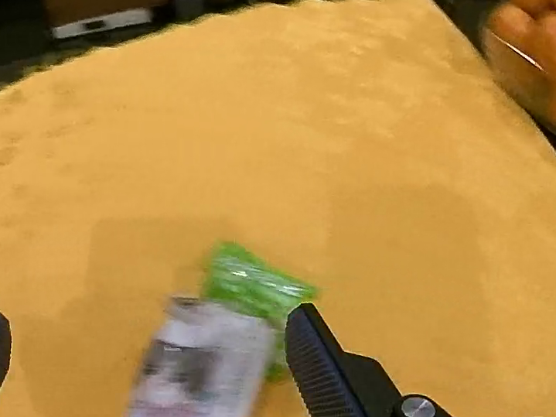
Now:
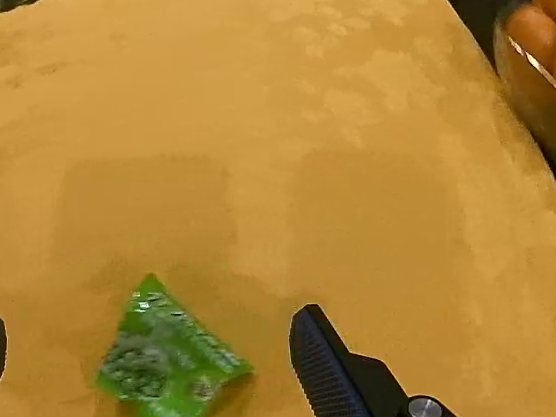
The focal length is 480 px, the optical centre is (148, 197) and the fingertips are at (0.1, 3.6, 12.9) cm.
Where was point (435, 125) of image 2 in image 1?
[447, 115]
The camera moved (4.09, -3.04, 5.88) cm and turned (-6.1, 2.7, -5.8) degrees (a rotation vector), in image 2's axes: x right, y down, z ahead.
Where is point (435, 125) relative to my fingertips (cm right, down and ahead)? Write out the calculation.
Same point in image 1: (447, 115)
Lens distortion: large, but it has little effect on this depth
Corrected for the turn = (447, 115) rotated by (6.1, -2.7, 5.8) degrees = (431, 94)
Shift in y = 94 − 125 = -31 px
Pixels from centre = 94 − 197 = -103 px
Depth = (focal length × move down − pixels from centre × move ahead) ÷ shift = (480 × (-3.04) − (-103) × 5.88) ÷ (-31) = (-1459.2 − (-605.64)) ÷ (-31) = -853.56 ÷ (-31) = 27.5 cm
Right of the camera ≈ 19.1 cm
Down from the camera ≈ -4.8 cm
From the fingertips = (right, down, depth) − fingertips = (19.1, -4.8, 27.5) − (0.1, 3.6, 12.9) = (19.0, -8.4, 14.6) cm
Is that point where the fingertips would close? no
